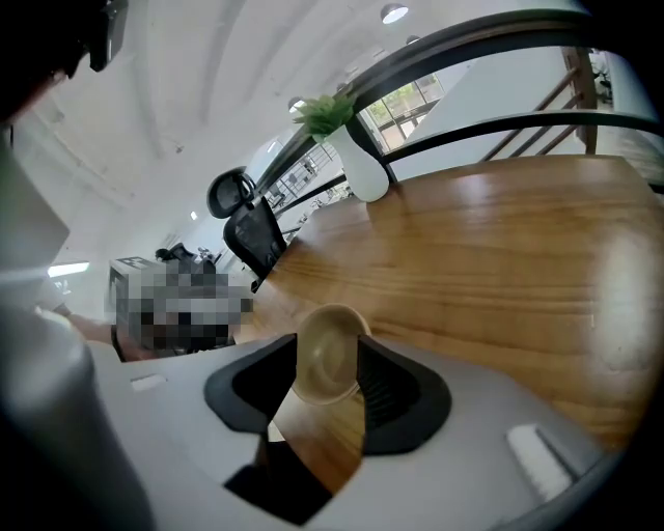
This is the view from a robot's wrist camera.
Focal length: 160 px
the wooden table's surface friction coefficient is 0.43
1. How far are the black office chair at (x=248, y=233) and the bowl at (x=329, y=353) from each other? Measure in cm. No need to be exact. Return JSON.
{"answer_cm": 62}
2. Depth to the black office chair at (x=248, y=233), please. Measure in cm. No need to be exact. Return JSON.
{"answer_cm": 65}
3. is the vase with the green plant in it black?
no, the vase with the green plant is white.
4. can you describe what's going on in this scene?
a gripper with black fingers is at a shiny wooden table in a bright indoor space with a white ceiling. a white vase with a green plant stands near a black railing, and there's a black office chair off to the left. part of the picture on the left is pixelated.
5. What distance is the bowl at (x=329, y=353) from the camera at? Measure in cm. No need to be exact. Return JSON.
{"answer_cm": 20}
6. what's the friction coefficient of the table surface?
the table's surface friction coefficient is 0.43.
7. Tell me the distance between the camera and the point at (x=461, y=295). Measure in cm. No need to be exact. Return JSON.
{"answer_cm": 15}
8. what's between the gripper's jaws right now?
a small beige bowl
